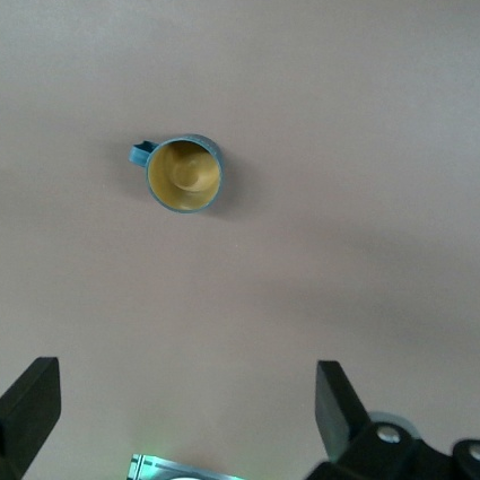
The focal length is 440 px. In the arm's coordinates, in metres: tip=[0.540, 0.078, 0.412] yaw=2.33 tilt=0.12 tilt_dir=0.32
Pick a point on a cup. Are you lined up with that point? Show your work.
Cup: pixel (184, 166)
Where the gripper would land: (225, 184)
Error right in the picture ~ -0.052 m
Error up in the picture ~ 0.025 m
Picture right, in the arm's axes = (cos(yaw), sin(yaw)) = (cos(2.33), sin(2.33)) = (-0.688, 0.725)
Picture up, in the arm's axes = (-sin(yaw), cos(yaw)) = (-0.725, -0.688)
Move = error right * picture right + error up * picture up = -0.052 * (-0.688, 0.725) + 0.025 * (-0.725, -0.688) = (0.018, -0.055) m
Target = tip + move = (0.540, 0.078) + (0.018, -0.055) = (0.558, 0.023) m
Distance to move = sqrt(0.018**2 + (-0.055)**2) = 0.058 m
Lined up (within 0.02 m)? 0.058 >= 0.02, so no
